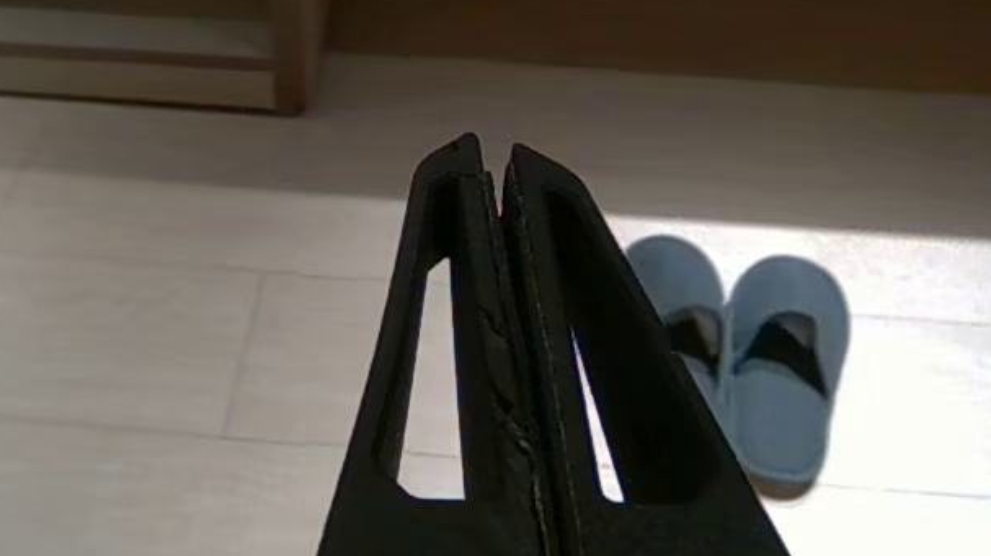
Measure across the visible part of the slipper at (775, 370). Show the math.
Actual size ≈ 9.8 cm
Edge pixels: (728, 368), (840, 375)
Size in the image = √((840 - 728)² + (375 - 368)²) = 112 px
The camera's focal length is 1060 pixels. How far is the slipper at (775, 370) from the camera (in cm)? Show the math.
Distance = focal length × actual size / size in the image = 1060 × 9.8 / 112 = 92.8 cm
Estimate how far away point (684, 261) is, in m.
1.007
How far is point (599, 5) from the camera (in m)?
1.401
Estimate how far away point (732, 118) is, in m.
1.238
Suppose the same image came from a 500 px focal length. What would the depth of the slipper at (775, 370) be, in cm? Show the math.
Distance = focal length × actual size / size in the image = 500 × 9.8 / 112 = 43.8 cm
